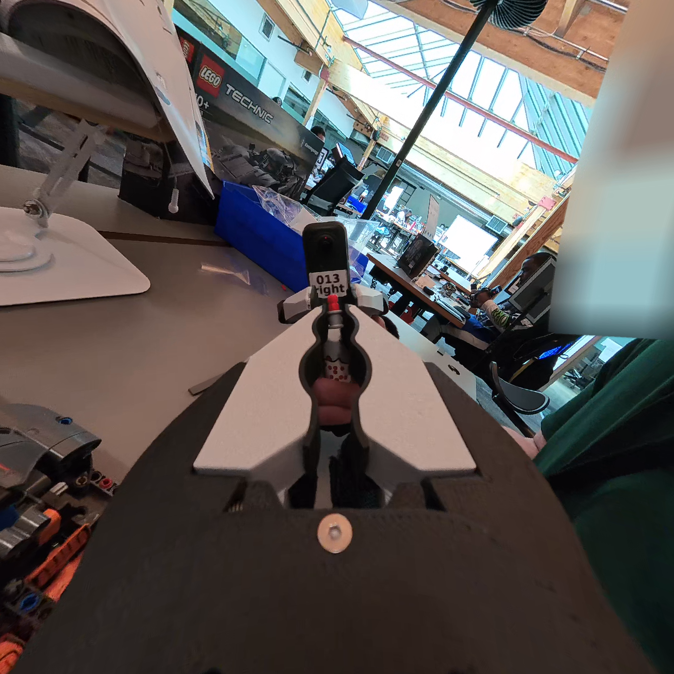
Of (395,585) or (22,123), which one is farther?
(22,123)

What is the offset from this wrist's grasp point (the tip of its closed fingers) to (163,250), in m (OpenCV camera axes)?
(-0.263, -0.115, 0.276)

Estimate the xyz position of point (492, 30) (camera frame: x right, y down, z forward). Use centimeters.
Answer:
(176.4, -348.2, 321.1)

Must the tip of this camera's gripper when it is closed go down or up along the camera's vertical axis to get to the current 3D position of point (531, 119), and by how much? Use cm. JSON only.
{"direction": "up", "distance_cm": 362.4}

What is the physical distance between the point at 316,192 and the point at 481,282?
3.485 m

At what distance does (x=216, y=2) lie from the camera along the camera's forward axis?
473.2 centimetres

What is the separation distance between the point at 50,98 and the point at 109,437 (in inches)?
9.86

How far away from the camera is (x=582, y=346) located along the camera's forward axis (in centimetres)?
348.5

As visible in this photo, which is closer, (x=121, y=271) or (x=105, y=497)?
(x=105, y=497)

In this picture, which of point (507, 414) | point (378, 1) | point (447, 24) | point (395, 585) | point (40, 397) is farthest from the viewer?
point (378, 1)

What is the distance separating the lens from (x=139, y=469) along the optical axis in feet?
0.207

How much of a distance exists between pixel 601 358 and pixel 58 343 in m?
5.620

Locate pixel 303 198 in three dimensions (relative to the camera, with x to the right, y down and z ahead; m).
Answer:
(-0.280, -1.154, 2.363)

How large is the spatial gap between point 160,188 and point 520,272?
2279 millimetres

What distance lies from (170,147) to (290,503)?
541 mm

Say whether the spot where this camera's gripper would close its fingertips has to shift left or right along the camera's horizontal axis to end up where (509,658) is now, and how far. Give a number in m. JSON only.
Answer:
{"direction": "right", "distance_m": 0.023}

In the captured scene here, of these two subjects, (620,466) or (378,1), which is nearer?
(620,466)

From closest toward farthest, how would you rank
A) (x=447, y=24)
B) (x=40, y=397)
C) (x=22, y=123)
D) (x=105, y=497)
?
1. (x=105, y=497)
2. (x=40, y=397)
3. (x=22, y=123)
4. (x=447, y=24)

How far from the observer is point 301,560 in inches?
1.81

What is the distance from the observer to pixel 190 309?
1.160 feet

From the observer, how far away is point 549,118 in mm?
4449

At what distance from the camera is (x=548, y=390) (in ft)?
13.323

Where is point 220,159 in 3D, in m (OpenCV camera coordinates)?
(-0.214, -0.328, 0.522)

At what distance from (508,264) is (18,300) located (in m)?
4.326

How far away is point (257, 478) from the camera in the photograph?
0.206ft

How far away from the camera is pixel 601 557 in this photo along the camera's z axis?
0.613ft

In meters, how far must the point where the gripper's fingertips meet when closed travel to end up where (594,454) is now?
0.259
